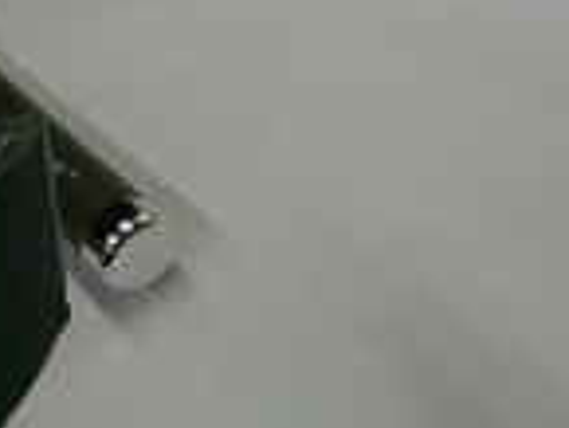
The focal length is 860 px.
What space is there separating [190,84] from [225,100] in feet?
0.044

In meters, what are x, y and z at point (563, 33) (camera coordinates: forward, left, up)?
(0.211, -0.071, 0.046)

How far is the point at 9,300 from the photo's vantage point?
0.290 feet

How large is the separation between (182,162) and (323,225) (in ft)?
0.145

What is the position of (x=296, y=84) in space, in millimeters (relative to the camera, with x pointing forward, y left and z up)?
(224, -3, 34)

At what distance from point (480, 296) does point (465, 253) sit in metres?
0.011

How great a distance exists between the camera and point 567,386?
6.23 inches

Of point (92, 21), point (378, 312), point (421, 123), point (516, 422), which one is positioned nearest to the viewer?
point (516, 422)

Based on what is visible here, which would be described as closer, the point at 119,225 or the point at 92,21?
the point at 119,225

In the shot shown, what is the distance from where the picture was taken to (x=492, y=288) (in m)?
0.174

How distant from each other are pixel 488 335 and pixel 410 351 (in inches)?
0.63

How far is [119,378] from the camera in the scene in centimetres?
18.5

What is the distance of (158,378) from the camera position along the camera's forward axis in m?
0.183

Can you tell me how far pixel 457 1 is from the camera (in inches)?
8.97

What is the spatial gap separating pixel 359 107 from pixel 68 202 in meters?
0.074

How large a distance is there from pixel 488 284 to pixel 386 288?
0.070ft

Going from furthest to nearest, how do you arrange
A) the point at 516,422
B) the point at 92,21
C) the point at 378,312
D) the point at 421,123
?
the point at 92,21 → the point at 421,123 → the point at 378,312 → the point at 516,422

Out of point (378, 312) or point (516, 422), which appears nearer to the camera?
point (516, 422)

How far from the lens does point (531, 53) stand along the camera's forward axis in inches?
8.27

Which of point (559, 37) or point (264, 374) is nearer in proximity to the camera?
point (264, 374)

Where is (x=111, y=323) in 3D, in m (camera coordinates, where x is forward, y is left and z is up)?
(0.194, 0.038, -0.024)

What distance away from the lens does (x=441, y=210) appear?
0.189m

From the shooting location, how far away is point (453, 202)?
0.622ft
